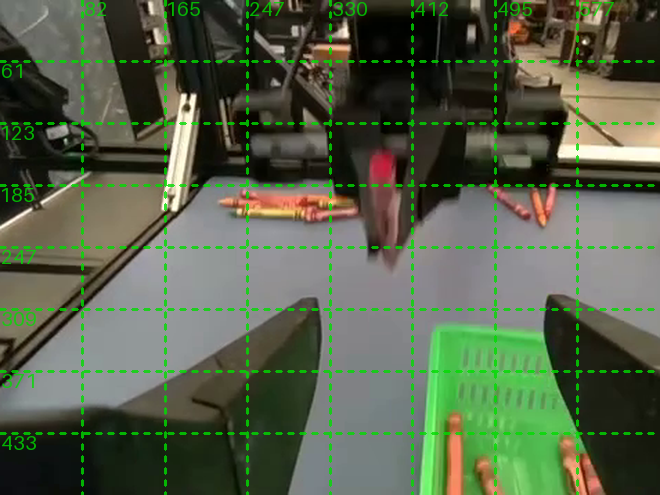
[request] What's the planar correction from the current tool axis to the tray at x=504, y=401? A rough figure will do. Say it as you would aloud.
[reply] right by two inches and down by five inches
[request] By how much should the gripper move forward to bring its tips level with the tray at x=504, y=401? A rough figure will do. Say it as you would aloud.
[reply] five inches
